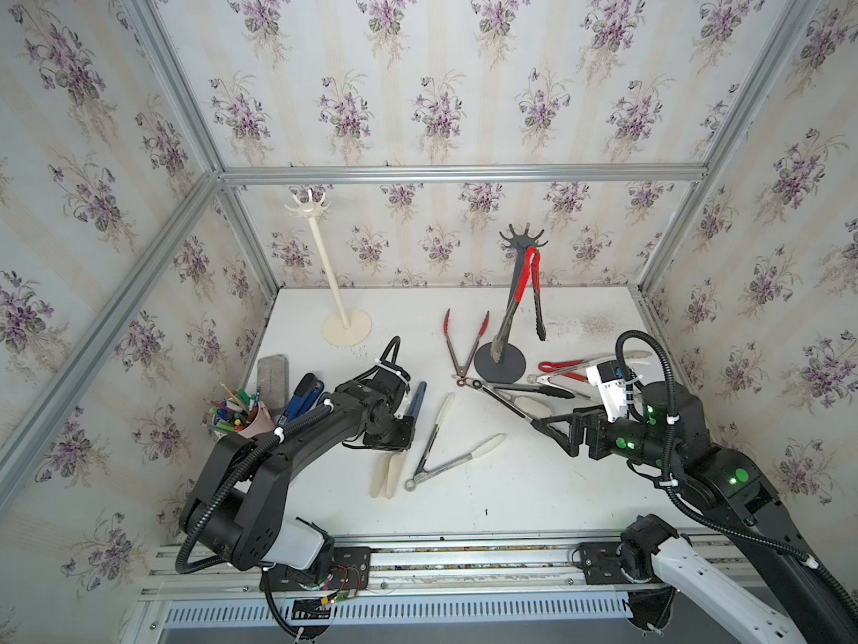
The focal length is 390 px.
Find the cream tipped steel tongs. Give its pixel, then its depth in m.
(421, 473), 0.845 m
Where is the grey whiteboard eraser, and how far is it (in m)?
(272, 372), 0.996 m
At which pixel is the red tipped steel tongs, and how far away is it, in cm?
(460, 369), 102.5 cm
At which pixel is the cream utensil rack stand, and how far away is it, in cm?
(343, 327), 112.1 cm
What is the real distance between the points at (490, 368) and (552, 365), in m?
0.166
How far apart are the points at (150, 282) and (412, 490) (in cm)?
64.3
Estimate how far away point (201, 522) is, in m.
0.382
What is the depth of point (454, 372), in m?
1.029
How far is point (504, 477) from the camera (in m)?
0.865
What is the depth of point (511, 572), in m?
0.752
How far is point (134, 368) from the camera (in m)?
0.730
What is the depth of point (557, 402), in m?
0.979
